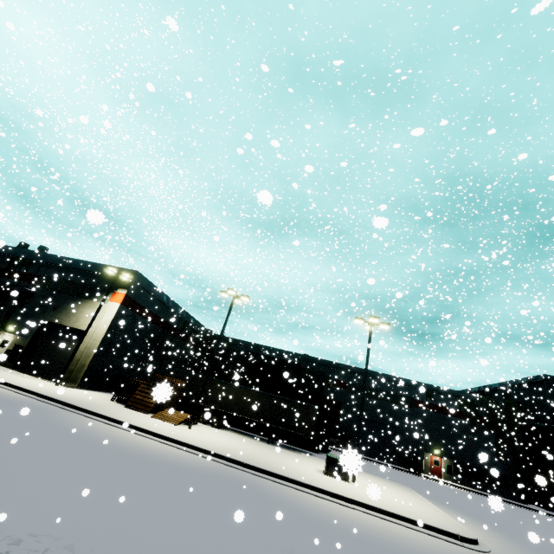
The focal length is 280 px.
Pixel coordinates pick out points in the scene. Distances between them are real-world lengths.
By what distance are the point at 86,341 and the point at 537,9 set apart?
98.6 ft

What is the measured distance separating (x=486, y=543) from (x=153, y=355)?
30.7m

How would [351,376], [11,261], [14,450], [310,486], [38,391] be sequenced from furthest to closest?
[351,376], [11,261], [38,391], [310,486], [14,450]

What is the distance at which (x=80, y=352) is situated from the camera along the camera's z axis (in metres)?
23.8

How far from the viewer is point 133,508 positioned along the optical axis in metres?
6.58

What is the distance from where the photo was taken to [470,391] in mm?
55062

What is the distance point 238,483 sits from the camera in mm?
10773

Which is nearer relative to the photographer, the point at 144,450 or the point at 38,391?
the point at 144,450

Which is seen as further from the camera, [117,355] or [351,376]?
[351,376]

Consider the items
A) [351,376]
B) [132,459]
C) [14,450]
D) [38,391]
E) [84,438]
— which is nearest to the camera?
[14,450]

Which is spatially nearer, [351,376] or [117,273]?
[117,273]

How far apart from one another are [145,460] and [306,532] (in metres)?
6.31

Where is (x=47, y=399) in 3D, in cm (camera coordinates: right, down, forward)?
(-1310, 698, 1579)

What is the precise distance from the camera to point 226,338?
45.4 meters

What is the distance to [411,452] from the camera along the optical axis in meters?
34.2

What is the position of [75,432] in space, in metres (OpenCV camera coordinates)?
(-8.29, 6.40, 11.41)

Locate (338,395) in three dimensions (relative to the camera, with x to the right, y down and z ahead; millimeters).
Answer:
(8730, 16903, 39625)

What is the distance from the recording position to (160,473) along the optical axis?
31.1 ft

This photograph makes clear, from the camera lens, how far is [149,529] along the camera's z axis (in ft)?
19.4

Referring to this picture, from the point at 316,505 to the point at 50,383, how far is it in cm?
2136

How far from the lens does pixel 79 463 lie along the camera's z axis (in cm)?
834

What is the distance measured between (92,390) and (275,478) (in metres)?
19.7

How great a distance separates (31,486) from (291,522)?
692 centimetres
